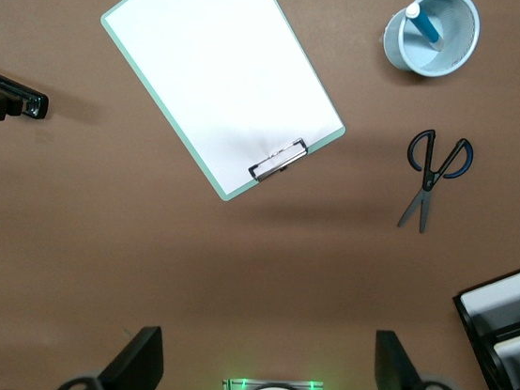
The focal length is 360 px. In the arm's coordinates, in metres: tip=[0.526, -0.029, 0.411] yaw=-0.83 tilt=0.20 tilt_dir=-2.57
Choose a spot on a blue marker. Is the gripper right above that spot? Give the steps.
Blue marker: pixel (416, 14)
Going straight down, the gripper lands at: (295, 161)
Gap right in the image: about 0.133 m
Gap up in the image: about 0.181 m
Image right, in the arm's axes = (cos(yaw), sin(yaw)) = (cos(-0.83), sin(-0.83)) = (0.675, -0.738)
Image up, in the arm's axes = (-sin(yaw), cos(yaw)) = (0.738, 0.675)
Move = gap right * image right + gap up * image up = 0.133 * (0.675, -0.738) + 0.181 * (0.738, 0.675) = (0.223, 0.024) m
Target = tip + move = (0.526, -0.029) + (0.223, 0.024) = (0.749, -0.005) m
Length of the move = sqrt(0.223^2 + 0.024^2) = 0.224 m
Lined up (within 0.02 m)? 0.224 >= 0.02, so no
